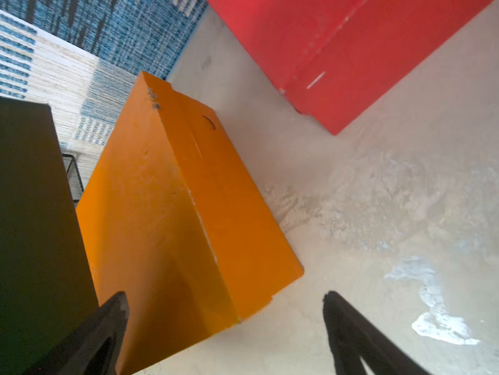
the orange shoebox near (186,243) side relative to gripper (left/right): Left
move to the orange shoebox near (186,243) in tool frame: 0.032 m left; 0.024 m down; 0.067 m forward
